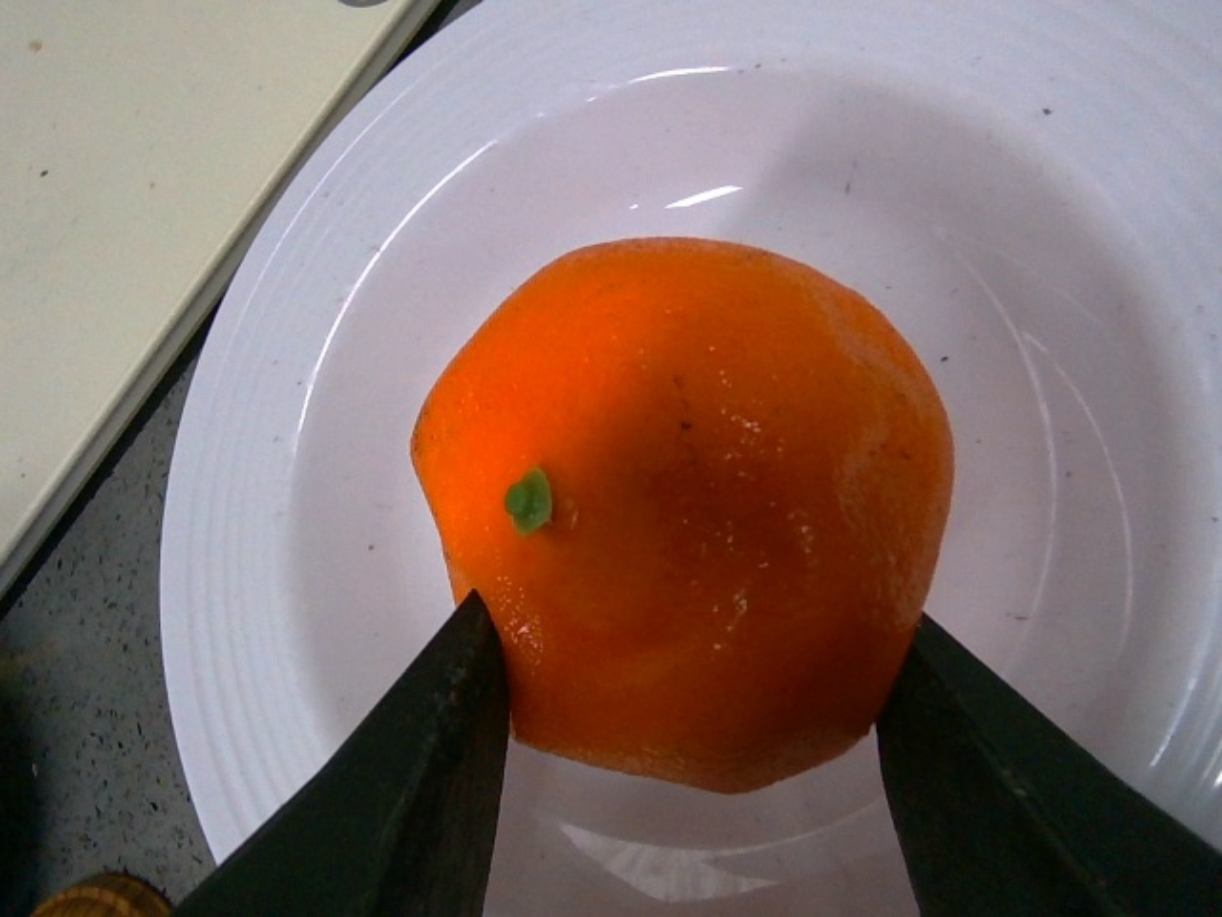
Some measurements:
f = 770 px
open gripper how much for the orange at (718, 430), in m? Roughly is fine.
0.06m.
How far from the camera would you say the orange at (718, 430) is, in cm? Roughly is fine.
8cm.
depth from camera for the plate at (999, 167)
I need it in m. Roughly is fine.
0.13m.
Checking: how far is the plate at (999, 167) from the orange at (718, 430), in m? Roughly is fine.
0.09m.
